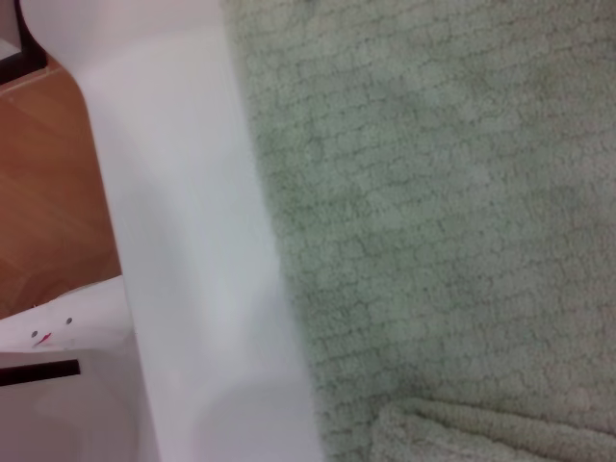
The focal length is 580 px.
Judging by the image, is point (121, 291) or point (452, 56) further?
point (121, 291)

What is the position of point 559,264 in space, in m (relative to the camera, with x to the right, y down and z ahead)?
(0.089, 0.011, 0.213)

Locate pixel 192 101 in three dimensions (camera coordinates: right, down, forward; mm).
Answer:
(-54, -58, 258)

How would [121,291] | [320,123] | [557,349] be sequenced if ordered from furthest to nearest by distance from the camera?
1. [121,291]
2. [320,123]
3. [557,349]

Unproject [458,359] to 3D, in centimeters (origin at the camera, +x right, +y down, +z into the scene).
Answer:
(5.3, 4.7, 21.5)

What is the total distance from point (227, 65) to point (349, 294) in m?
0.113

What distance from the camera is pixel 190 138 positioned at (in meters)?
0.256

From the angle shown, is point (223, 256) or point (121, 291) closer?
point (223, 256)

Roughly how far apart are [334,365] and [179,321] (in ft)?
0.229

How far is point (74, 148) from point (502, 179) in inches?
42.07

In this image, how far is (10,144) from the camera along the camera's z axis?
116.8cm

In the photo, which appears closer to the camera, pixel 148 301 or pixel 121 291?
pixel 148 301

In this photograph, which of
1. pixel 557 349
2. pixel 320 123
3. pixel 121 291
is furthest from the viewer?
pixel 121 291

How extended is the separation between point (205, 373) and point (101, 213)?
94.0 centimetres

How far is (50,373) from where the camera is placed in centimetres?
58.0

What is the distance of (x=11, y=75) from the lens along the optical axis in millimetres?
1156

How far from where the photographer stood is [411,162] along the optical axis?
22.9cm

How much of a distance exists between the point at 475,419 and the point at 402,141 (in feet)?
0.349

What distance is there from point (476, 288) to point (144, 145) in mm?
155

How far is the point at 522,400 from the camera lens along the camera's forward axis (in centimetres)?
20.9

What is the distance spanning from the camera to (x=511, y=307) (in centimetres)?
21.4

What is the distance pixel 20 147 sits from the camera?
1.162 metres

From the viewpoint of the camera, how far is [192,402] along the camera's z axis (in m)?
0.241
